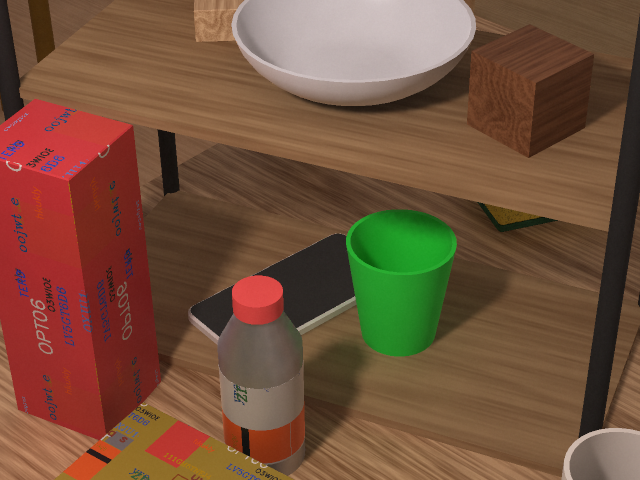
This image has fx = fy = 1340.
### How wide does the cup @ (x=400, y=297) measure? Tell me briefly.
About 64 mm across.

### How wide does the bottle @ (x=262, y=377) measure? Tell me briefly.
About 51 mm across.

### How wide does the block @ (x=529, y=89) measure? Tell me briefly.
About 70 mm across.

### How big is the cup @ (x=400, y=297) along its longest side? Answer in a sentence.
It's about 100 mm long.

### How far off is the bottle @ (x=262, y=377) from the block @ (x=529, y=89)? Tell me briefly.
About 228 mm.

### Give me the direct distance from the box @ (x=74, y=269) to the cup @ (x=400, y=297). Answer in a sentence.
I get 221 mm.

